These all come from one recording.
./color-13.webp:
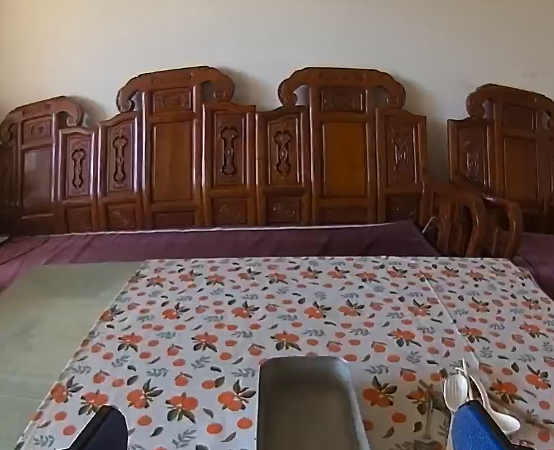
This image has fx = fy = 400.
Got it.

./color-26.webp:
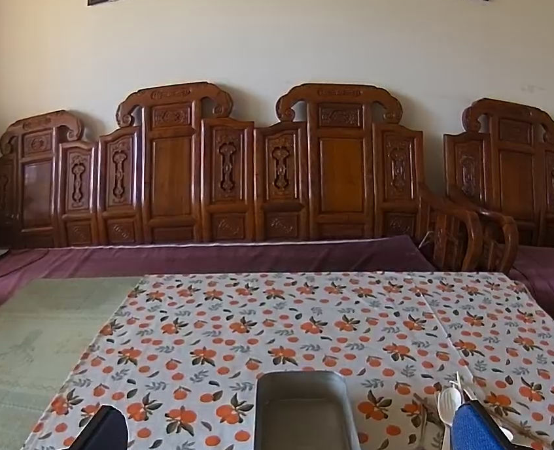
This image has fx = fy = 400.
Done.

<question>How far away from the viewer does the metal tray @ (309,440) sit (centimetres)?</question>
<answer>Roughly 46.7 cm from the viewpoint.</answer>
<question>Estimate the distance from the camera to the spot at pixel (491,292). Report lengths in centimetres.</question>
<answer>Approximately 88.1 cm.</answer>
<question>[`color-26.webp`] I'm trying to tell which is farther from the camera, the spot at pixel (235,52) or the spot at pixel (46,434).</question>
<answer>Looks like the spot at pixel (235,52).</answer>
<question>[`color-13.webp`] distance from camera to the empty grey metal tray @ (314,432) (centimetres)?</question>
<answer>I'd estimate 45.5 cm.</answer>
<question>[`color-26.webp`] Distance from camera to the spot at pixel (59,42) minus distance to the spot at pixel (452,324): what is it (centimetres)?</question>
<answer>87.1 cm.</answer>
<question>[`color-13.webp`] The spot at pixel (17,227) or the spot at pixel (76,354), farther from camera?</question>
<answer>The farther one is the spot at pixel (17,227).</answer>
